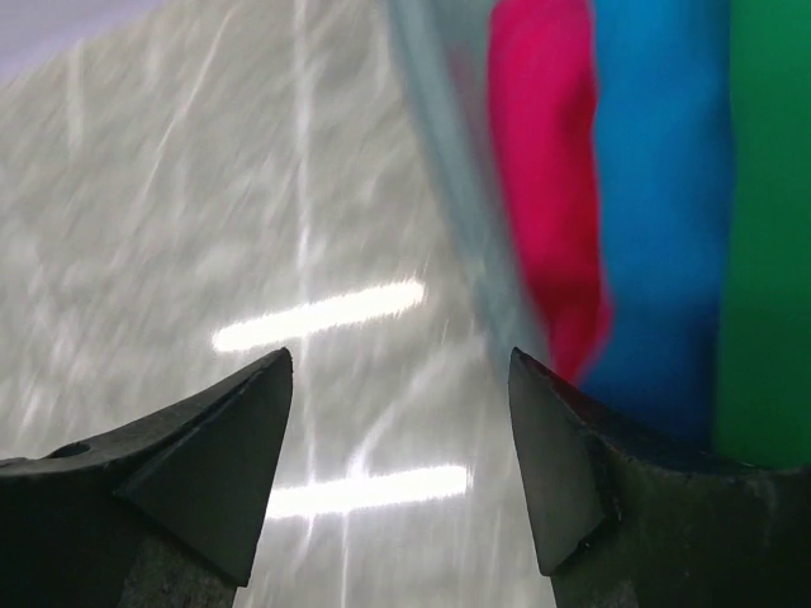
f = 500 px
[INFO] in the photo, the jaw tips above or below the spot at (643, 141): below
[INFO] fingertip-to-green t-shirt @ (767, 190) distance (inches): 3.9
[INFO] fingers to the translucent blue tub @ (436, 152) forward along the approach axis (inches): 5.0
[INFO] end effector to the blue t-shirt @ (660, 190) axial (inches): 0.5
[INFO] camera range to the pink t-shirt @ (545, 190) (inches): 6.1
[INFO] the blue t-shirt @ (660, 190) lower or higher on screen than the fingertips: higher
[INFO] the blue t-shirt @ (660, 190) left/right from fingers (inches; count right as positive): 2.5
